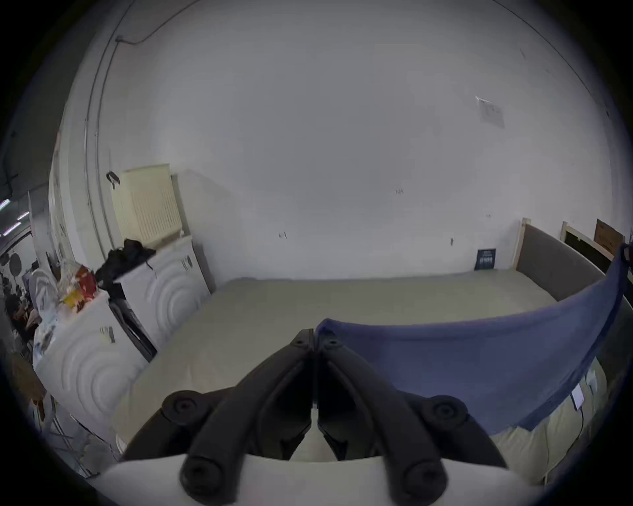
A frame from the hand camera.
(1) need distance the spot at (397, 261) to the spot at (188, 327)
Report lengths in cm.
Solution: 117.4 cm
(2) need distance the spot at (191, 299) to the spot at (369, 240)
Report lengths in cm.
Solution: 112.1 cm
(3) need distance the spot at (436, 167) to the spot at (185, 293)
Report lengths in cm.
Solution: 157.1 cm
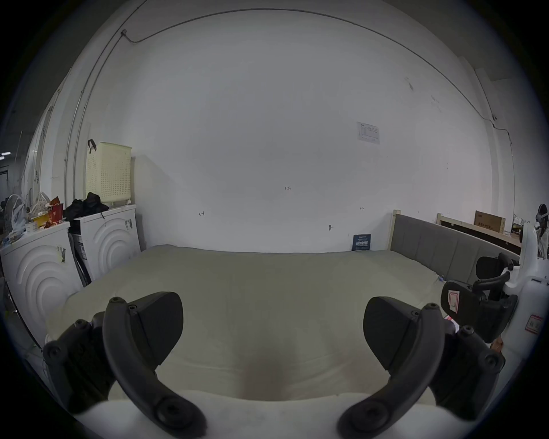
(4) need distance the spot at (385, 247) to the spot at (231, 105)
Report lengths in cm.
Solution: 176.5 cm
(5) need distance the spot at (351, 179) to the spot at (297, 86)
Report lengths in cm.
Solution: 85.8 cm
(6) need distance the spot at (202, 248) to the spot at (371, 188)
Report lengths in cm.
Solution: 143.4 cm
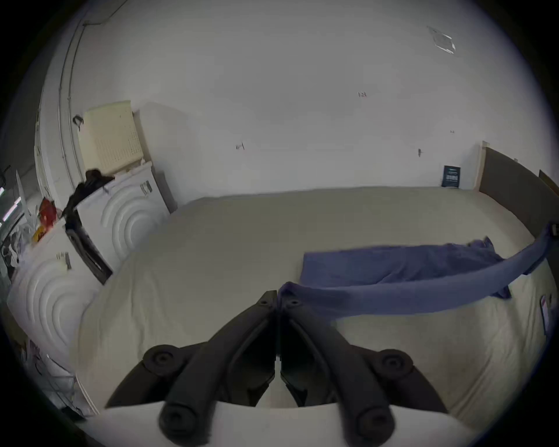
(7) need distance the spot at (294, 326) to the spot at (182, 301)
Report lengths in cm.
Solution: 39.4 cm
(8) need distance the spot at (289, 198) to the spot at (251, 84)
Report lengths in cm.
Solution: 60.5 cm
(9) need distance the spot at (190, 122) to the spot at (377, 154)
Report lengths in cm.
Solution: 103.2 cm
